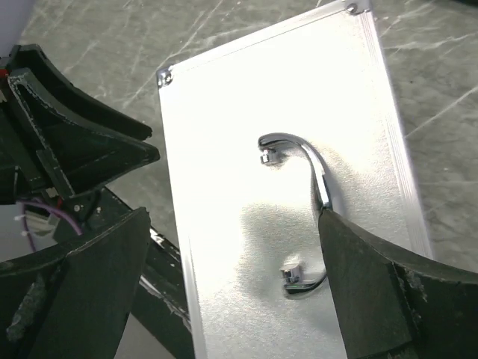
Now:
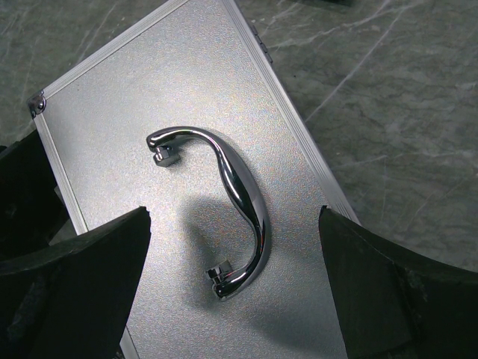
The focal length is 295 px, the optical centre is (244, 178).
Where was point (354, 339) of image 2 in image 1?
on the gripper
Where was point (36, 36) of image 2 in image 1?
[154, 12]
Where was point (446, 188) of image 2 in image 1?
out of view
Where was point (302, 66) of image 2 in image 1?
[422, 73]
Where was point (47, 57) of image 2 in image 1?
[161, 32]
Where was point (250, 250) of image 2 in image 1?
hidden
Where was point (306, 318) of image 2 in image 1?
hidden
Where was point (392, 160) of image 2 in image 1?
out of view
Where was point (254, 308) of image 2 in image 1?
hidden
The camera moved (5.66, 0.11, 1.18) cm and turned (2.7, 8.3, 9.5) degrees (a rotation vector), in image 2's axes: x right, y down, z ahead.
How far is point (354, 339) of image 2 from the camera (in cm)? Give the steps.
Match in image 1: it moves with the camera, so can't triangulate
Depth ~ 10.1 cm
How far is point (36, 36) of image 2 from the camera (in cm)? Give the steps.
Match in image 1: (154, 12)
Lens distortion: small
Without the rotation = (154, 12) rotated by (-2.7, -8.3, -9.5) degrees = (81, 41)
Shift in x = 81 - 36 = 45 px
Pixels from centre = 81 - 244 = -163 px
Depth = (focal length * move right - pixels from centre * move ahead) / shift = (295 * 5.66 - (-163) * 1.18) / 45 = (1669.7 - (-192.34)) / 45 = 1862.04 / 45 = 41.4 cm
